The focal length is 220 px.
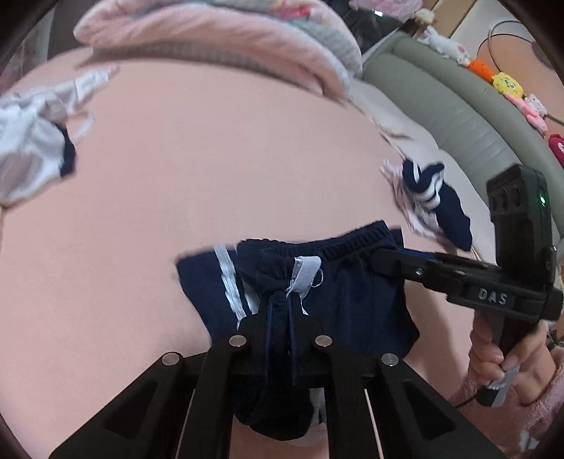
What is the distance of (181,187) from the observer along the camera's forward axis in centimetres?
19.1

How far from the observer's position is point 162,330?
0.401 feet

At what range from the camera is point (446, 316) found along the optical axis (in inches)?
9.64

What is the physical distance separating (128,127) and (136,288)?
0.222 metres

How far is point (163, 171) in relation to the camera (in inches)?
7.57

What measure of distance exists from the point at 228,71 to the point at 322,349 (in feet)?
2.074

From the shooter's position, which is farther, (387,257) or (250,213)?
(250,213)

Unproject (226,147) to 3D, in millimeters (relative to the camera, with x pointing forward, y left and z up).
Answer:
(249, 66, 117)

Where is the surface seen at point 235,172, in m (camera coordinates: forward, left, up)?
(0.229, 0.049, 0.076)

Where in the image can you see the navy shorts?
(353, 304)

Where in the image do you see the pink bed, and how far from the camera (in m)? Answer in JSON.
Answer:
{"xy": [219, 170], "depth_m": 0.222}

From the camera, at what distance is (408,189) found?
32.8 cm

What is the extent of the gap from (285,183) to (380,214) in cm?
15.5

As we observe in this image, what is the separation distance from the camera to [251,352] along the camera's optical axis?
0.073 m

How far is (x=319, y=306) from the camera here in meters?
0.150

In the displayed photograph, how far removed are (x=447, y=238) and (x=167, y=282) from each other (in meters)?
0.452

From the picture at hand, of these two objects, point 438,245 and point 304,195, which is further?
point 438,245

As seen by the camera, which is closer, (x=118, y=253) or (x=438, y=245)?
(x=118, y=253)

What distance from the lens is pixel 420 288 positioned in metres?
0.250
